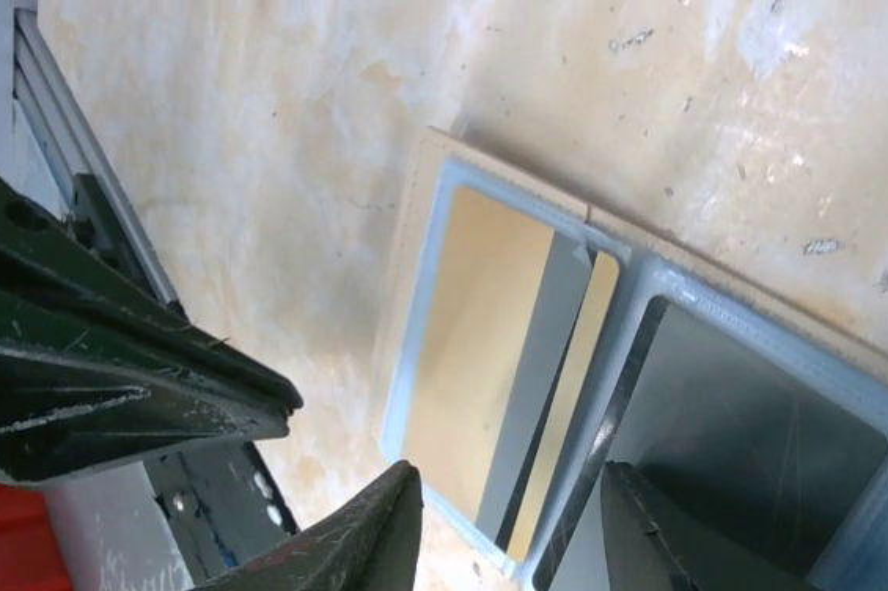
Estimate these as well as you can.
Question: In gripper-forward terms, how far away is the gold card at x=472, y=354 from the tips, in centimetres? Just the number.
Answer: 4.1

Question: What is the fingertip distance to the dark card at x=747, y=440, in centimetres? Just the number.
Answer: 5.0

Question: In this wrist-cam shot, is the gold card at x=472, y=354 right of the fingers? Yes or no?
Answer: no

